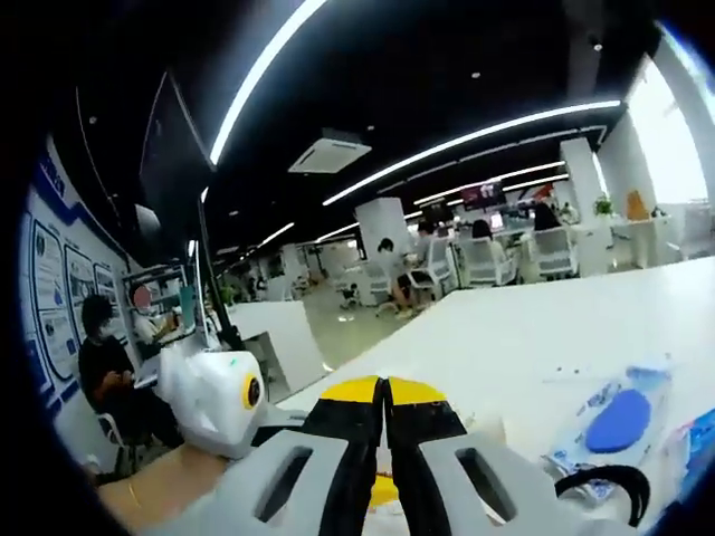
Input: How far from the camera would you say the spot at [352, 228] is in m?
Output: 5.02 m
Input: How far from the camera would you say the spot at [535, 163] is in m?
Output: 3.87 m
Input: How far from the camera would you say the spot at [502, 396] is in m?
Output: 0.30 m
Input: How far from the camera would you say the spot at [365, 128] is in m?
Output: 2.91 m
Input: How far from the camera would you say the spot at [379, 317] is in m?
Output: 3.33 m
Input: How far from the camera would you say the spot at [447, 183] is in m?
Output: 4.85 m
